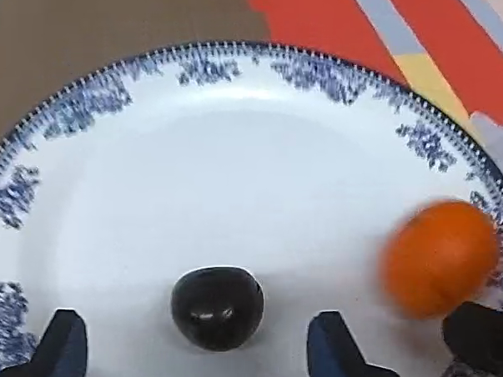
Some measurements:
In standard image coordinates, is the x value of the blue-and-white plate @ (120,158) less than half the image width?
yes

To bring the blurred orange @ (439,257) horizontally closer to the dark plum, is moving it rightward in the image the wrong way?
yes

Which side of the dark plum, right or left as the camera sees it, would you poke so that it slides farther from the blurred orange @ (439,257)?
right

